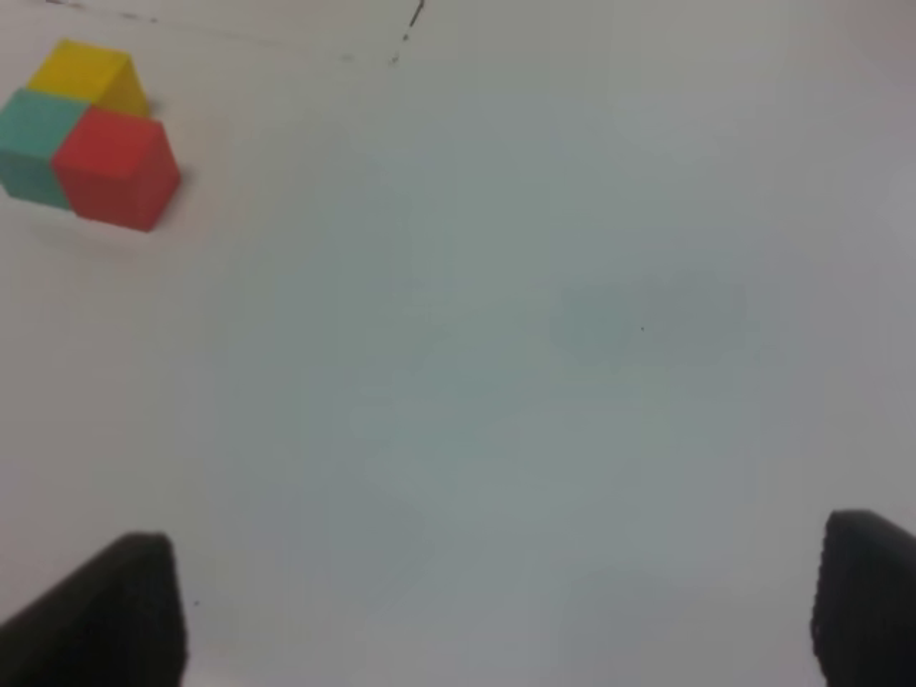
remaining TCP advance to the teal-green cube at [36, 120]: 0.347 meters
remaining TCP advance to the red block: 0.326 meters
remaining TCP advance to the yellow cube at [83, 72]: 0.380 meters
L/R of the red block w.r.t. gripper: Left
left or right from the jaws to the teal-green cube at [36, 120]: Left
